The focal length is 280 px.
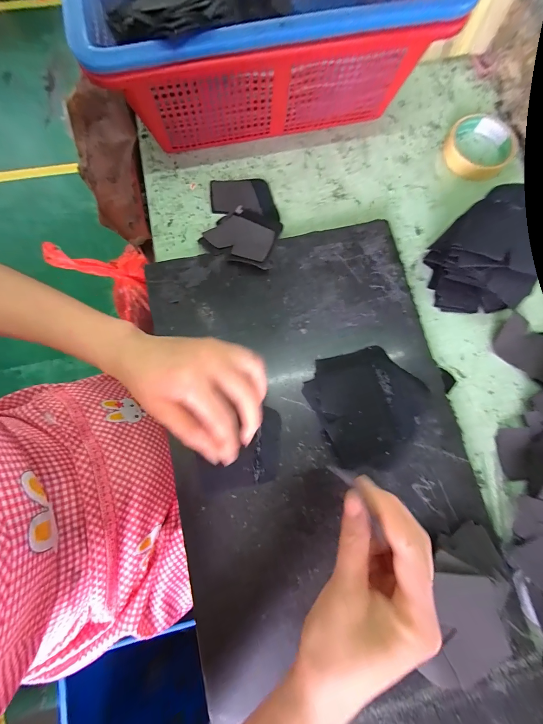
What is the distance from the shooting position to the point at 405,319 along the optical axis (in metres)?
0.319

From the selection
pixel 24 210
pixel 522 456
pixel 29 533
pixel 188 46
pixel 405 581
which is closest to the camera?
pixel 405 581

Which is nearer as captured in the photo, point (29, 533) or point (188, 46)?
point (29, 533)

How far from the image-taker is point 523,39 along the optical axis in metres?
0.379

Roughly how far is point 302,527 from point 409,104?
0.588m

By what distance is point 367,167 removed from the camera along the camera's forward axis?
1.286 ft

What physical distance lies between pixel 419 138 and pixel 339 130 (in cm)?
11.6

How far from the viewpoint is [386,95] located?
0.371m

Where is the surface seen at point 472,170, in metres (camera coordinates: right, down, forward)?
(0.273, -0.261, 0.383)

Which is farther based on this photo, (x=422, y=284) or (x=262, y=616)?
(x=422, y=284)

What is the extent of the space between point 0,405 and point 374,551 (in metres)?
0.448

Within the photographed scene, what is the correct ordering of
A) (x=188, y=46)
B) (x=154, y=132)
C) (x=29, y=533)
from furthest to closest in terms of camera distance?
(x=154, y=132) → (x=188, y=46) → (x=29, y=533)

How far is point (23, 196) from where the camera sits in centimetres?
130.7

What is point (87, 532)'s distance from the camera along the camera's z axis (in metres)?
0.292

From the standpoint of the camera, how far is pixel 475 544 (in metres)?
0.267

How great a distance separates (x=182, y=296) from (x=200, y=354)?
0.122m

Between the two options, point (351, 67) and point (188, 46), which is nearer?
point (188, 46)

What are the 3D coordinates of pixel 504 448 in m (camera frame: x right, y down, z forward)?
(0.262, 0.097, 0.317)

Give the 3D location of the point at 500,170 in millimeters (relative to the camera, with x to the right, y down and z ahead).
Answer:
(309, -257, 379)

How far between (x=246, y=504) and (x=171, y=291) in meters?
0.241

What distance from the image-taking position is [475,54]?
43.2 centimetres

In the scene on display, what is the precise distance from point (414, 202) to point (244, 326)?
0.951 feet

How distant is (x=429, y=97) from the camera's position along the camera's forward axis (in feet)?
1.380
